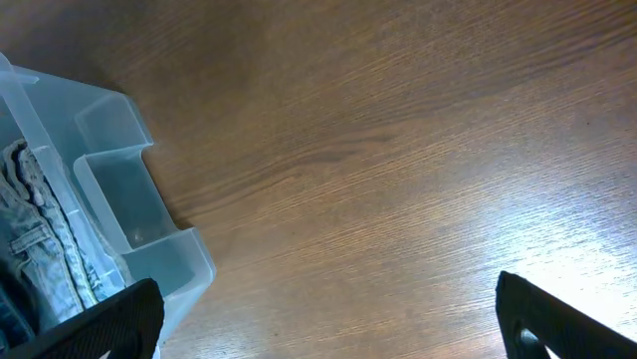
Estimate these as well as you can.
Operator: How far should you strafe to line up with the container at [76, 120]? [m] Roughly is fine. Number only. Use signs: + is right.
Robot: -0.28
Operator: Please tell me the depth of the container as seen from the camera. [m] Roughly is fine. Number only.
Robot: 0.37
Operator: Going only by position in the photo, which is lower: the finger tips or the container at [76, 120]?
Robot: the finger tips
